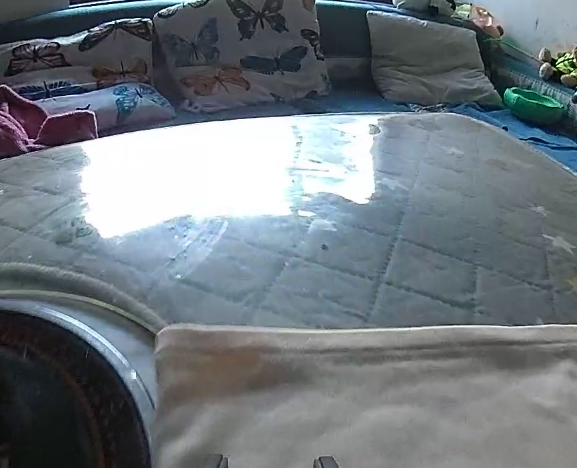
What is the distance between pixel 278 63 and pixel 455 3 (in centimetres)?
111.0

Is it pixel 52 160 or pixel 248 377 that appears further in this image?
pixel 52 160

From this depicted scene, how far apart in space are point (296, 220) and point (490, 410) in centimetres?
18.2

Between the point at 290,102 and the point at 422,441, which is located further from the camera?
the point at 290,102

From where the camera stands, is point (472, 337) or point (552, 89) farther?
point (552, 89)

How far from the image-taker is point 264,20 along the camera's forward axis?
1698mm

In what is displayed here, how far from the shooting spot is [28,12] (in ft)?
4.91

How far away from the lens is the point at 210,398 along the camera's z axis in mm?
190

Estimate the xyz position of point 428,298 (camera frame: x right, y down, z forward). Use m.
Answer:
(0.079, 0.035, 0.272)

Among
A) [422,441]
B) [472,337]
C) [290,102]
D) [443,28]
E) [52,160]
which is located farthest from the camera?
[443,28]

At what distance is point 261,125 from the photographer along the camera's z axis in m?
0.50

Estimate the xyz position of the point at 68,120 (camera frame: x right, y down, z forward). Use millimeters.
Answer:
(-572, -327, 1212)

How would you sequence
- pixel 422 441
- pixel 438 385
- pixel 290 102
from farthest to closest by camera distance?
pixel 290 102 → pixel 438 385 → pixel 422 441

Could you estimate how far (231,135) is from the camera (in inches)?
18.33

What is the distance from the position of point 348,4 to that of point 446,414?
2.05 m

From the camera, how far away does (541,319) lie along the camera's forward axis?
267 mm

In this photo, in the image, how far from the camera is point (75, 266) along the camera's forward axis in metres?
0.27

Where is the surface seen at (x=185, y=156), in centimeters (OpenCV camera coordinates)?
(-8.6, -6.8, 41.6)

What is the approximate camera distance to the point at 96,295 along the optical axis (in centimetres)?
25.1

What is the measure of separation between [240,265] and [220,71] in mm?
1527

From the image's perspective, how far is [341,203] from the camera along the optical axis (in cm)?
36.1

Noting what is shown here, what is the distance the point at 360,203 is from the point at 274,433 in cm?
21.7

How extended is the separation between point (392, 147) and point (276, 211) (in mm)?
192
